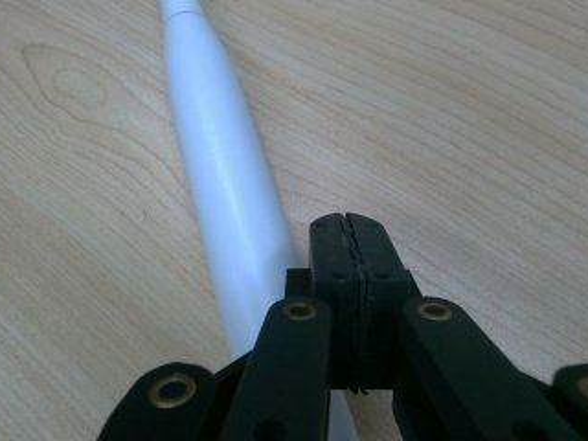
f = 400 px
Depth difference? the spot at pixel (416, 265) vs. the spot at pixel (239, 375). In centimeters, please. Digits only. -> 5.7
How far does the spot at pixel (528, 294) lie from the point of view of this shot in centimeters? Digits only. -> 11.7
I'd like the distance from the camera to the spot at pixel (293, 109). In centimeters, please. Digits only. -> 14.2
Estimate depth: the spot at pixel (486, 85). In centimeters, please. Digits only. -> 13.9
